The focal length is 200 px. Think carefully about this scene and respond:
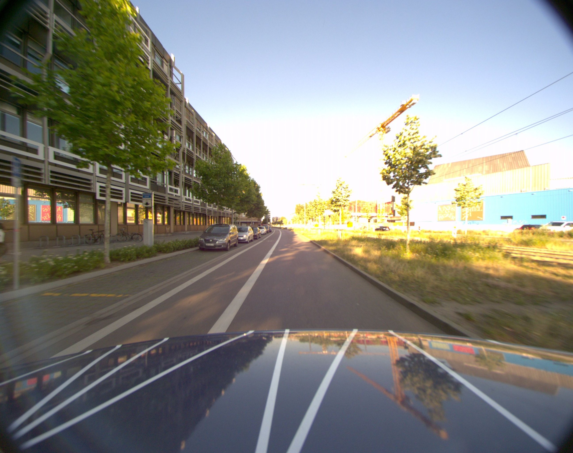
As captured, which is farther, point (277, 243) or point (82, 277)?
point (277, 243)

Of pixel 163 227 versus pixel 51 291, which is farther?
pixel 163 227

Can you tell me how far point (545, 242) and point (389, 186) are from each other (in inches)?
426

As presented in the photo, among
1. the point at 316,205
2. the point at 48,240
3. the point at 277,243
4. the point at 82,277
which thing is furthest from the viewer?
the point at 316,205

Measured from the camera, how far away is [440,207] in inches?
2174

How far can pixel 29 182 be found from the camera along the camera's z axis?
391 inches

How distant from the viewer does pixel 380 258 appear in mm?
8870

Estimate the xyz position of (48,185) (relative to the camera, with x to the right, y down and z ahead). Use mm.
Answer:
(-12724, -2305, 10723)

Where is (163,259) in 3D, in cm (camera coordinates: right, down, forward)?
(-573, 144, 932)

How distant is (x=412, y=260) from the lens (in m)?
8.29

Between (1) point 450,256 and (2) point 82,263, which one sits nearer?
(2) point 82,263

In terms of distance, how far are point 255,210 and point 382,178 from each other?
33.2m

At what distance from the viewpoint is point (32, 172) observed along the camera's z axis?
1009 cm

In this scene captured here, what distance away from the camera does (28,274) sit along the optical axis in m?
5.28

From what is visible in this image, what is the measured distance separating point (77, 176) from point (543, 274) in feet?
71.0

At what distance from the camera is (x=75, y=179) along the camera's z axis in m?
13.0

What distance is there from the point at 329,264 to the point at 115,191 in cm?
1755

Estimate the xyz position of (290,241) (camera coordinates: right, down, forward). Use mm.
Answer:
(304, 1294, 20770)

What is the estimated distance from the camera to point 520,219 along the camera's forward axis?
138 ft

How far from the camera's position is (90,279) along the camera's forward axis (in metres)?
6.01

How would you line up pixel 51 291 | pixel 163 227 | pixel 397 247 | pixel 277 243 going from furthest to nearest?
pixel 163 227, pixel 277 243, pixel 397 247, pixel 51 291

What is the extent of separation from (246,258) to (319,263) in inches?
160

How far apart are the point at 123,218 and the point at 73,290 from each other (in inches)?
567
